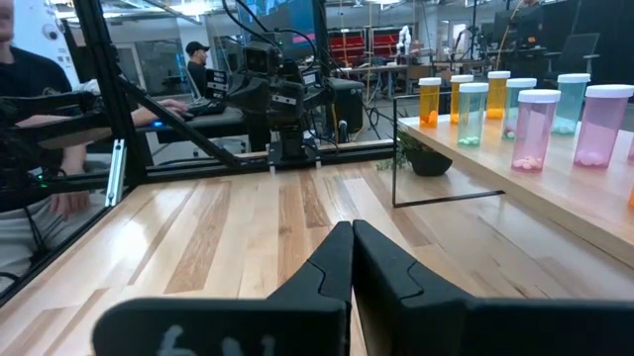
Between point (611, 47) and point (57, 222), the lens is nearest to point (57, 222).
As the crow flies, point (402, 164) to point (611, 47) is 5506 mm.
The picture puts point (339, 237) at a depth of 90 mm.
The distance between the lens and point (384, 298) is 66 mm.
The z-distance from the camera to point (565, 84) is 326 mm.
